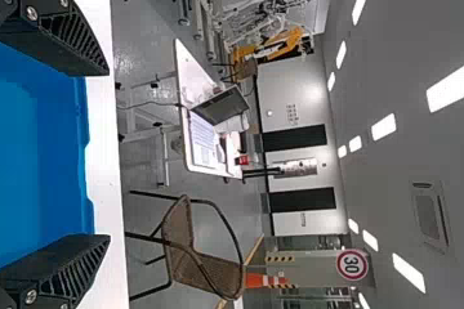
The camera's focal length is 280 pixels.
The round red-rimmed sign has a depth from the camera of 431cm.
Width-wise, the round red-rimmed sign comes in at 46cm.
The camera's distance to the blue bin comes out to 39cm.
